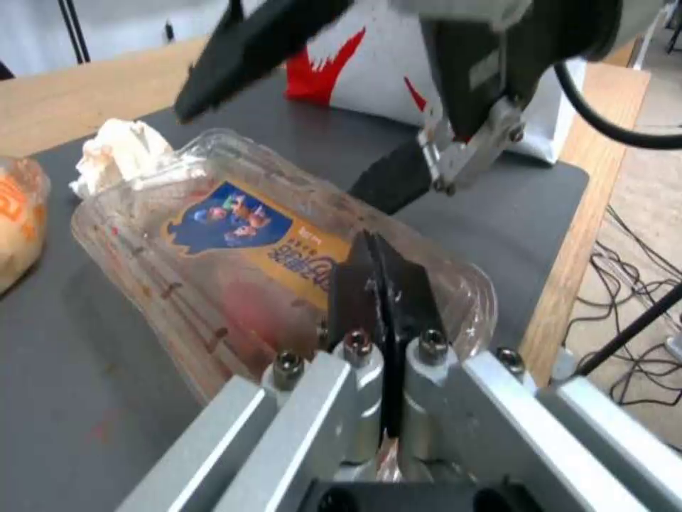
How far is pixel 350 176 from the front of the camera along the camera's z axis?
28.6 centimetres

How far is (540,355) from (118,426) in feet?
0.64

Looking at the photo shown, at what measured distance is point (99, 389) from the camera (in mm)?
155

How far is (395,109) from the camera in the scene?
1.090 feet

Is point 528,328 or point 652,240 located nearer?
point 528,328

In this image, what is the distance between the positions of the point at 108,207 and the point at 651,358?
1.43m

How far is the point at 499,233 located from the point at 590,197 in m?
0.10

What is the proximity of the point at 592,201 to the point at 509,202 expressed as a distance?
6.7 centimetres

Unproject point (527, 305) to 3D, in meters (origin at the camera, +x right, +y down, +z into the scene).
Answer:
(0.104, 0.020, 0.190)

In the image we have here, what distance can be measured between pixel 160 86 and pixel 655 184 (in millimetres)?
2239

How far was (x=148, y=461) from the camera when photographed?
135 mm

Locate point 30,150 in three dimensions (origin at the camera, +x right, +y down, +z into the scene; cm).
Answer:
(-27.9, -7.2, 30.8)

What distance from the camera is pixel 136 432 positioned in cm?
14.3

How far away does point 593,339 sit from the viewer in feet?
3.70

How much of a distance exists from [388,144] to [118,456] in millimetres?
268

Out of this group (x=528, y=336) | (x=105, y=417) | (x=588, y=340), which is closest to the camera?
(x=105, y=417)

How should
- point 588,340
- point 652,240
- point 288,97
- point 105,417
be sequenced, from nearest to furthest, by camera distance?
point 105,417, point 288,97, point 588,340, point 652,240

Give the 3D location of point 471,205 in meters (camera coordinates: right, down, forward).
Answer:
(0.097, -0.029, 0.255)

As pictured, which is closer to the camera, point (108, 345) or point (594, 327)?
point (108, 345)

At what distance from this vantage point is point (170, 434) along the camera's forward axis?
0.467 feet

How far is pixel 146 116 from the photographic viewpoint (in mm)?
359

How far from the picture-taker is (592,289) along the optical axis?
126.1 centimetres

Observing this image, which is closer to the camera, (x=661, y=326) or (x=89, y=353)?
(x=89, y=353)
